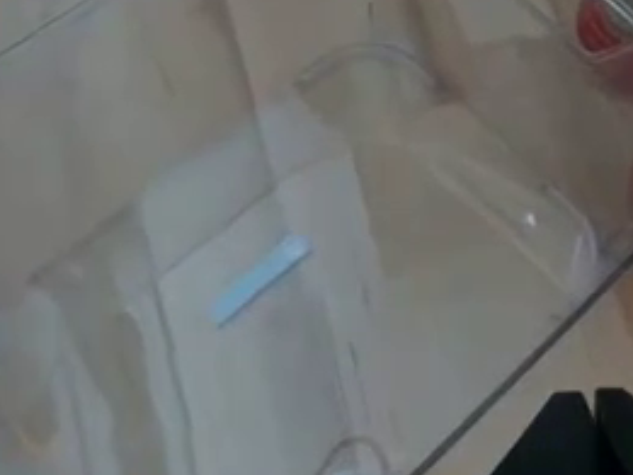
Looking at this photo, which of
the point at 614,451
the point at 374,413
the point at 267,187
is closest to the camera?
the point at 614,451

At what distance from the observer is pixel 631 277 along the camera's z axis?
0.290 metres

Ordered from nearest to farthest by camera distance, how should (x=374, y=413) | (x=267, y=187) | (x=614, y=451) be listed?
(x=614, y=451) → (x=374, y=413) → (x=267, y=187)

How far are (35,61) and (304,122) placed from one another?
0.112 meters

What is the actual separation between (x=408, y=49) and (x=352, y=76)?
0.027 m

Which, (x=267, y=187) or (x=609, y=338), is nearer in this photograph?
(x=609, y=338)

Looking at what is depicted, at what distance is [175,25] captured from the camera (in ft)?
1.171

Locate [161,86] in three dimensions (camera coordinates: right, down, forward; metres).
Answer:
(-0.060, -0.061, 0.345)

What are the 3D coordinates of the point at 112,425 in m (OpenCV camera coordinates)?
(-0.068, 0.065, 0.290)

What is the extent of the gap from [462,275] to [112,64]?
6.63 inches

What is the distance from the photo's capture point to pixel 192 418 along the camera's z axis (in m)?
0.288

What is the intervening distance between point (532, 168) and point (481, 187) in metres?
0.023

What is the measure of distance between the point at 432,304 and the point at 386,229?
35mm

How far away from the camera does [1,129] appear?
0.343m

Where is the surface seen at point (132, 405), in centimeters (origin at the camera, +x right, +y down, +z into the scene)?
(-6.2, 5.9, 29.2)

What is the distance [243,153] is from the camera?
0.328 meters

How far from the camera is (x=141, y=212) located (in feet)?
1.058

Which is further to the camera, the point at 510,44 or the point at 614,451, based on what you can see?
the point at 510,44

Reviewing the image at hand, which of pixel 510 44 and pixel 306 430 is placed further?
pixel 510 44

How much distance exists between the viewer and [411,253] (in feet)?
0.997

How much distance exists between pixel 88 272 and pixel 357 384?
108 mm

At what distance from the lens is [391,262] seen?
303 millimetres

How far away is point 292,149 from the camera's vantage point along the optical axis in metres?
0.327
